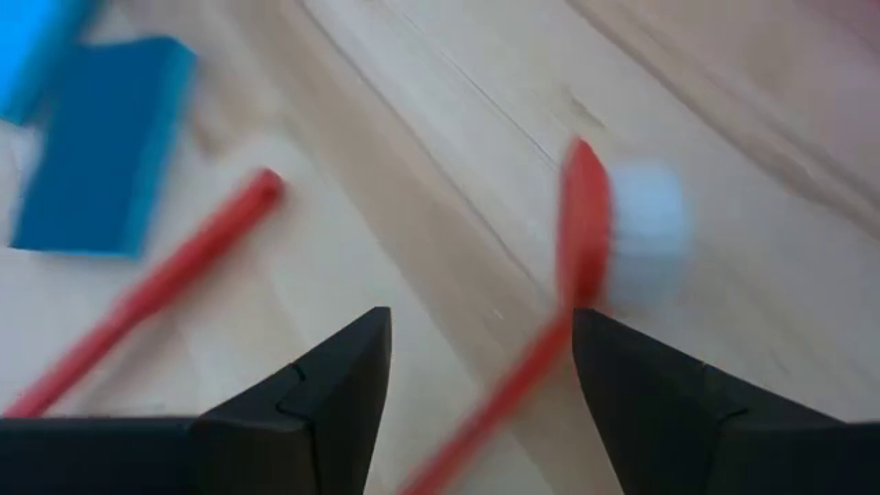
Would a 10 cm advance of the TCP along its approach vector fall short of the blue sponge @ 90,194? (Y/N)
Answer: N
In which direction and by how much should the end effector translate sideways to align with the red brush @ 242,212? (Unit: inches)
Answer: left by 3.4 in
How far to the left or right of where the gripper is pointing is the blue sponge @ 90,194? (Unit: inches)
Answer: left by 6.1 in
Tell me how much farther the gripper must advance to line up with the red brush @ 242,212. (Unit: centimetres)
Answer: approximately 6.9 cm
